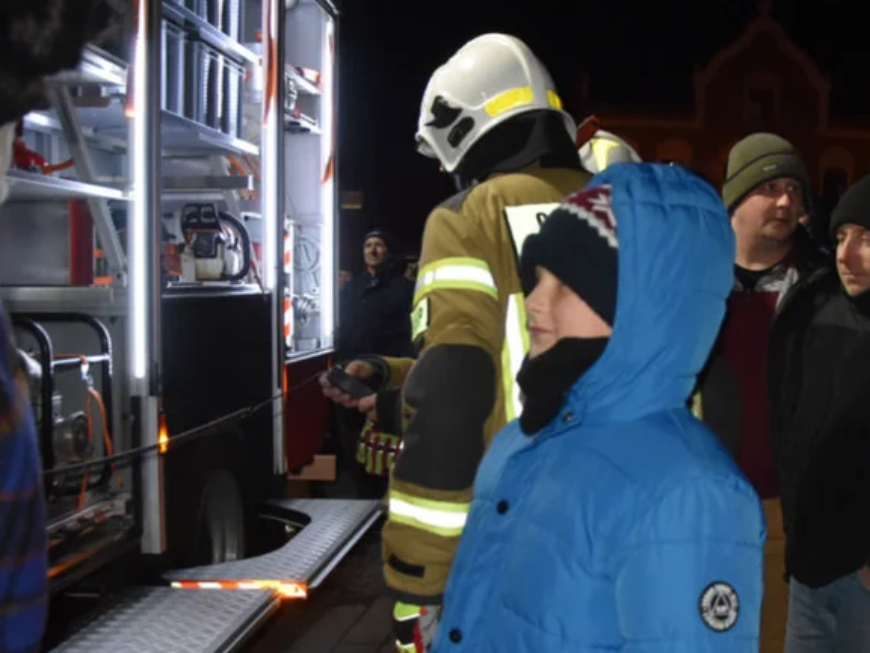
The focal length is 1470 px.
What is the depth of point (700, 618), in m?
1.825
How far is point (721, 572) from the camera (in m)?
1.850
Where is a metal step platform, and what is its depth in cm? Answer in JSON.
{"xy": [172, 640], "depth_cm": 362.6}
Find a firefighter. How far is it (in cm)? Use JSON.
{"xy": [464, 307], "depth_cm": 252.0}
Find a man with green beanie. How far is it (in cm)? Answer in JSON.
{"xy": [745, 417], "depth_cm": 318.7}
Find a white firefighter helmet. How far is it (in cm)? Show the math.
Location: (482, 95)
Opposite edges: (416, 139), (539, 61)
Size in pixels = sqrt((539 - 416)^2 + (139 - 61)^2) = 146 px
Real size: about 27.7 cm
Distance = focal length * real size / size in pixels = 1470 * 27.7 / 146 = 278.9 cm
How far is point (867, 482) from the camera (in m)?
2.855
